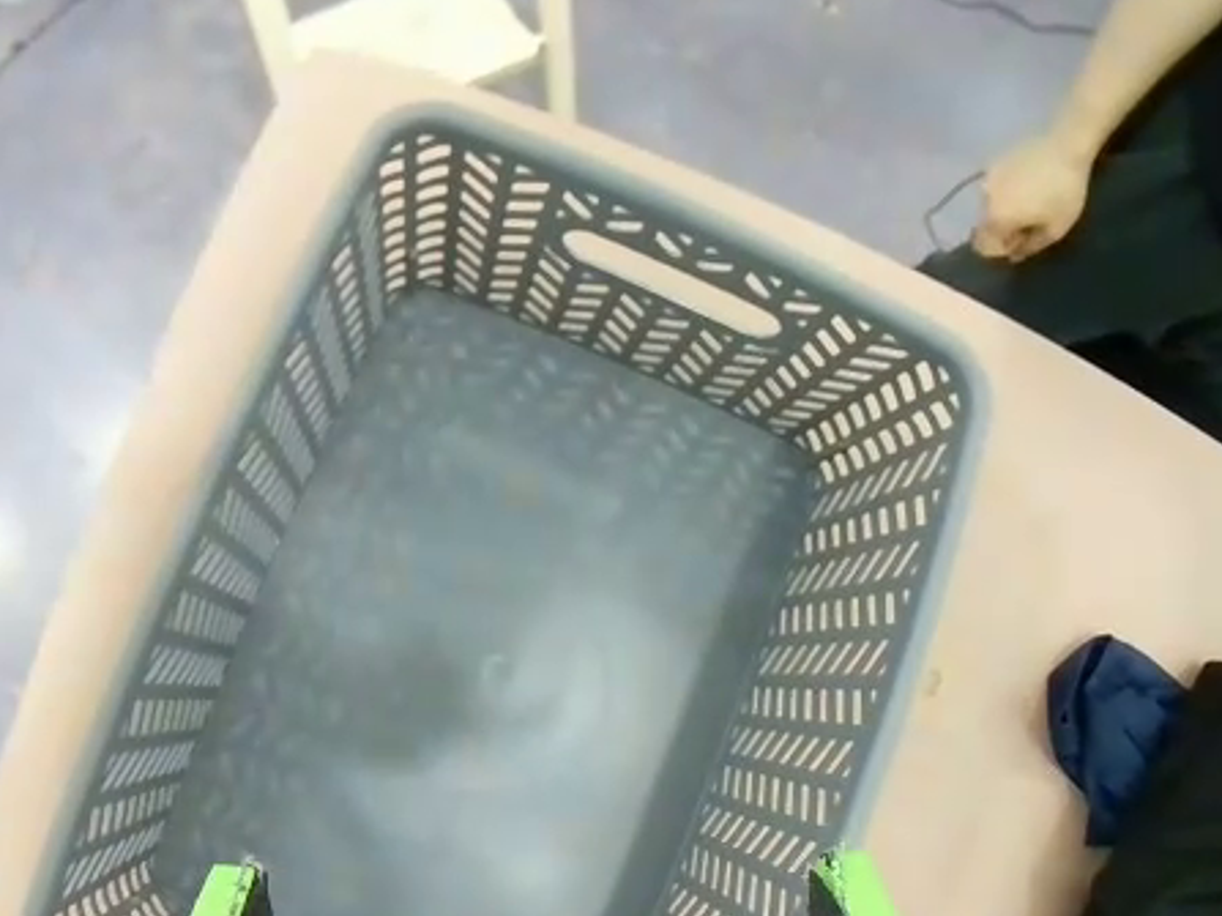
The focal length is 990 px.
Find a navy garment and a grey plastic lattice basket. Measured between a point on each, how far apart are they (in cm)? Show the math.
Navy garment: at (1116, 698), depth ≈ 41.4 cm
Grey plastic lattice basket: at (528, 657), depth ≈ 40.2 cm
Gap in the image plane ≈ 28.8 cm
Depth gap = 41.4 − 40.2 = 1.2 cm
Distance = √(gap in the image plane² + depth gap²) = √(28.8² + 1.2²) = 28.8 cm
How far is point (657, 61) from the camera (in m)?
1.400
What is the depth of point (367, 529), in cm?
39.9
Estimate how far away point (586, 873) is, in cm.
39.6
